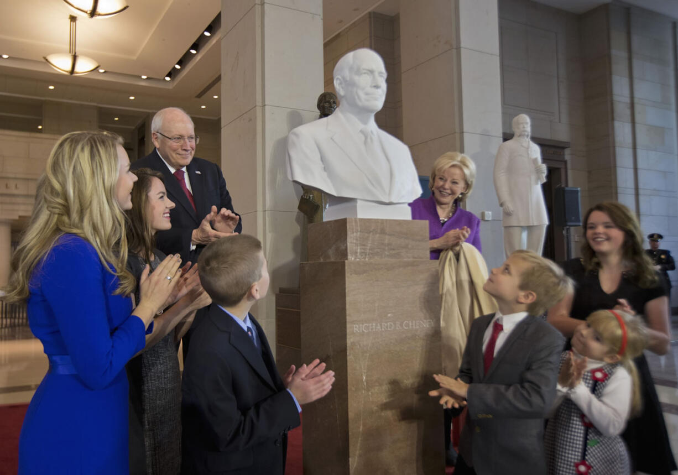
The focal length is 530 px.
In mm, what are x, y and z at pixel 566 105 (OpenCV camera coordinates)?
(4378, -2543, 10266)

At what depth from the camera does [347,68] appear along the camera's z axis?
2512 millimetres

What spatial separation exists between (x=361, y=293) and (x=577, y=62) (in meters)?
10.2

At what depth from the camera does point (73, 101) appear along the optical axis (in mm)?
14758

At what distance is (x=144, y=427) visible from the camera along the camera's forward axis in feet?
6.22

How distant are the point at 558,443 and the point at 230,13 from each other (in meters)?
5.13

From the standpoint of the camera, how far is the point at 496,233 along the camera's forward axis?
20.0 ft

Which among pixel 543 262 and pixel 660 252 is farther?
pixel 660 252

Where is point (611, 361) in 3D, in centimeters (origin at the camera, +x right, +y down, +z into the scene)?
(95, 44, 187)

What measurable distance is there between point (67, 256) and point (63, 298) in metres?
0.11

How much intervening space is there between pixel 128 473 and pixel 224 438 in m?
0.29

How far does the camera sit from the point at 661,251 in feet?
30.7

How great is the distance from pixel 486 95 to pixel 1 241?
14.0 m

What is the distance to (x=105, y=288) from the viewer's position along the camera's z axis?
1.47 meters

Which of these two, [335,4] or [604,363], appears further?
[335,4]

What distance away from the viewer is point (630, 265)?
2.22 m

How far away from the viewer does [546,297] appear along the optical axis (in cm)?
190

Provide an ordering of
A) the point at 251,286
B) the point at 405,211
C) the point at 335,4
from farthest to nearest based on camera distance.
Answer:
the point at 335,4
the point at 405,211
the point at 251,286

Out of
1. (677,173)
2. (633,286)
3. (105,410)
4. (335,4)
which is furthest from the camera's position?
(677,173)

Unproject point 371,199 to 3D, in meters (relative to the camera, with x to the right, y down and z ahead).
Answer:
(0.15, -0.18, 2.51)

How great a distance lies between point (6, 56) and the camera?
1148cm

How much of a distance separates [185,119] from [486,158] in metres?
4.19

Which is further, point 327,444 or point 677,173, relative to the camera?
point 677,173
